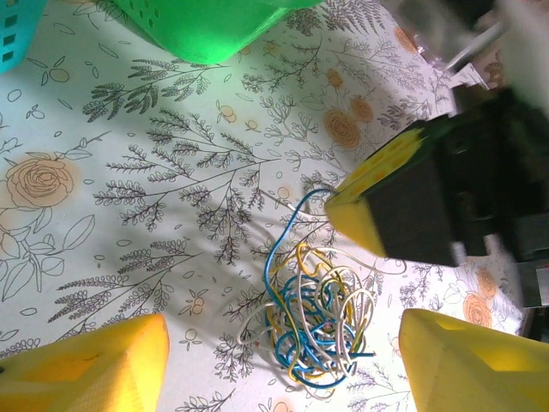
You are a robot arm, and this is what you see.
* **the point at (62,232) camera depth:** 6.2 inches
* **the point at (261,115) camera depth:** 9.8 inches
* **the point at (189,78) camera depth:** 9.0 inches
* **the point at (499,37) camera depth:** 4.6 inches
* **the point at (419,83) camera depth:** 15.5 inches
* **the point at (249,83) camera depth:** 10.0 inches
